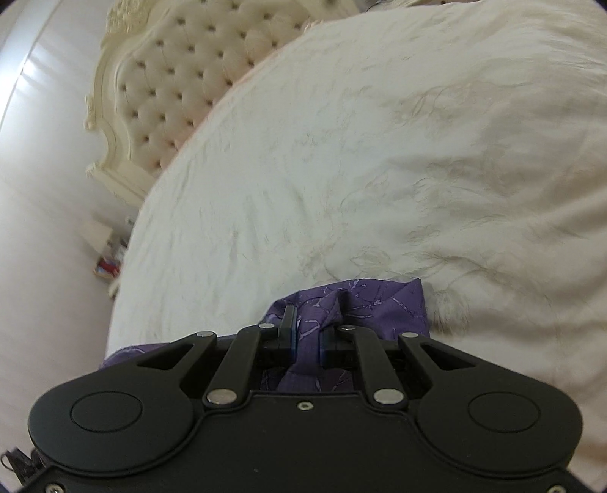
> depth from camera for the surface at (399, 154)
33.5cm
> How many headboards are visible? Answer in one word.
One
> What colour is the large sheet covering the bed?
The sheet is white or cream.
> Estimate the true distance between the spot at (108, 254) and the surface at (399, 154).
185.5cm
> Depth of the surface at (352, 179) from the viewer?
38.5cm
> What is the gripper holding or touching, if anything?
The gripper is holding a piece of purple patterned fabric between its fingers.
